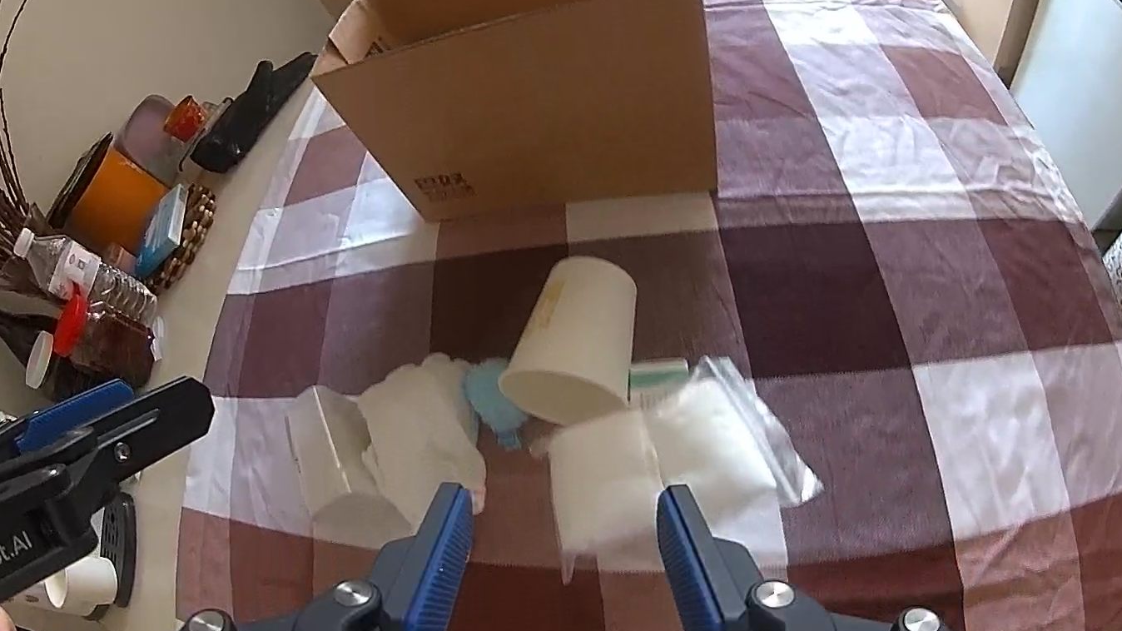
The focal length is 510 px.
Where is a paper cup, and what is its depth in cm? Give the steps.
Pixel: (569, 365)
Edges: (529, 319), (629, 366)
Size in the image = sqrt((629 - 529)^2 + (366 - 319)^2) = 110 px
Physical size ≈ 5.4 cm
Depth = focal length * physical size / size in the image = 510 * 5.4 / 110 = 25.0 cm
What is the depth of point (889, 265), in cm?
26.5
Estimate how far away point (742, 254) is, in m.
0.296
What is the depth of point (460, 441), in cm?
26.5
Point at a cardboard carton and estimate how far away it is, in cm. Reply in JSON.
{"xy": [528, 64], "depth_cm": 25.1}
